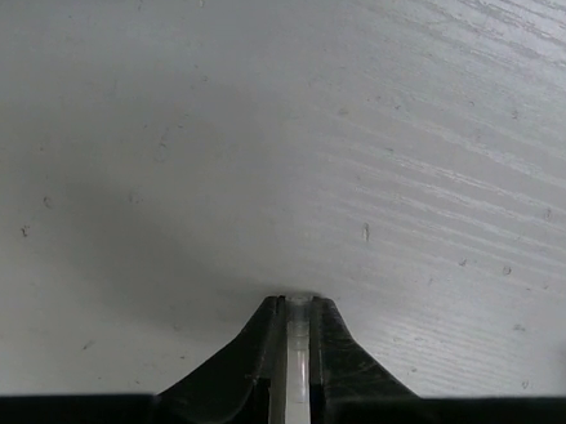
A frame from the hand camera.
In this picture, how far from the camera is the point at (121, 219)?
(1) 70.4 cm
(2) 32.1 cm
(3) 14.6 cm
(3)
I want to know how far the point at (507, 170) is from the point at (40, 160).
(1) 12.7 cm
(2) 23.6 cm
(1)
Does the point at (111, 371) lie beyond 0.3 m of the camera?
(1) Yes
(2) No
(2)
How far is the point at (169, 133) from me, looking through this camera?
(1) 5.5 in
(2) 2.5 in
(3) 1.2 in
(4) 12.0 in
(1)
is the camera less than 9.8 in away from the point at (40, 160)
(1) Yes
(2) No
(1)
